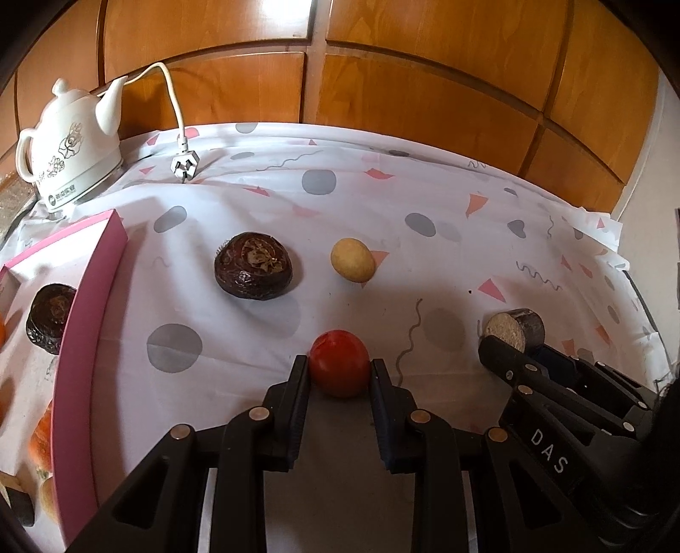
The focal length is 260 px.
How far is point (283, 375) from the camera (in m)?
0.115
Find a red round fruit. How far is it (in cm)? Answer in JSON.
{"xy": [339, 368], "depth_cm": 10.4}
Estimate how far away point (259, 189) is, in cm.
21.0
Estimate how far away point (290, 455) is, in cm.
6.7
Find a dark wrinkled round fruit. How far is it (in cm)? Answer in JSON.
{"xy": [254, 266], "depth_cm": 13.2}
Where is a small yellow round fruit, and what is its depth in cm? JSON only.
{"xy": [353, 260], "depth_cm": 15.4}
